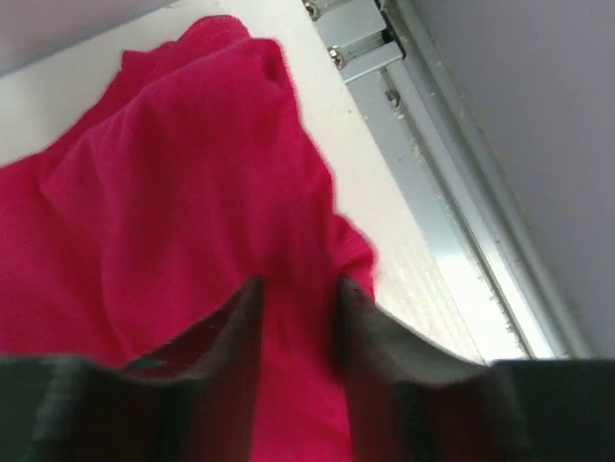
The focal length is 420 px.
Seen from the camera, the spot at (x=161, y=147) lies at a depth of 17 cm.
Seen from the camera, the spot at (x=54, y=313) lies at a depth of 20 cm.
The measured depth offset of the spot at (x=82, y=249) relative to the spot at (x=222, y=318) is 10 cm.
